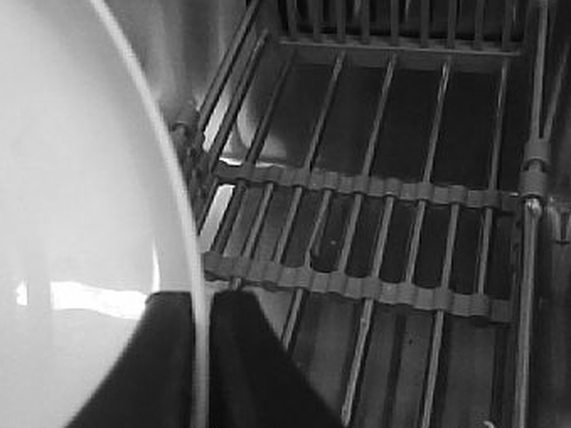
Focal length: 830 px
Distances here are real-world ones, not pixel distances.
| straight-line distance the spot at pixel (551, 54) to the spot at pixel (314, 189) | 14.8 cm |
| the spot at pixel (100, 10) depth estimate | 13.6 cm |
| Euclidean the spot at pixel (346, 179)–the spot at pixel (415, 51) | 9.9 cm |
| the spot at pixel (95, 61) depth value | 14.6 cm |
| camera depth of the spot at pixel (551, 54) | 45.9 cm |
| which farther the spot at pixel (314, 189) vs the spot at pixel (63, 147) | the spot at pixel (314, 189) |
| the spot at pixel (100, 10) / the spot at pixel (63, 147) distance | 2.8 cm |
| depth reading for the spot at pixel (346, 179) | 44.2 cm |
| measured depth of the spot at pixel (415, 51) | 48.7 cm |
